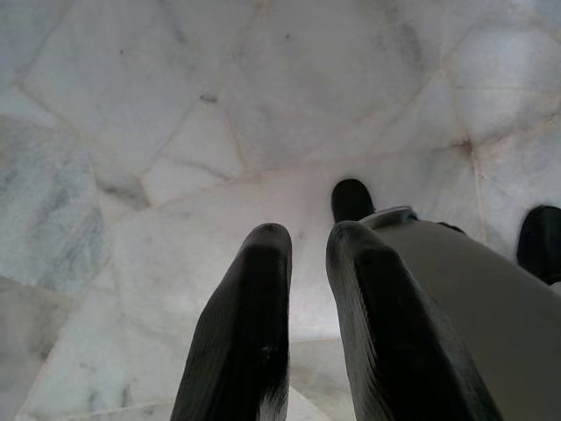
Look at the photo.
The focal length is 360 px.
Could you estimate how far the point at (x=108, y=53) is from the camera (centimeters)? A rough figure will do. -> 70
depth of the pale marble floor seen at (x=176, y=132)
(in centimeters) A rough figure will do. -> 69
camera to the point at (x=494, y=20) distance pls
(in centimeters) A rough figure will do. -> 61
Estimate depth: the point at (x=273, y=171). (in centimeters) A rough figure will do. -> 67
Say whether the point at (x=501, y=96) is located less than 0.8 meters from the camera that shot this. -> yes
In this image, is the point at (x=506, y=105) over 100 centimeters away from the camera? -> no
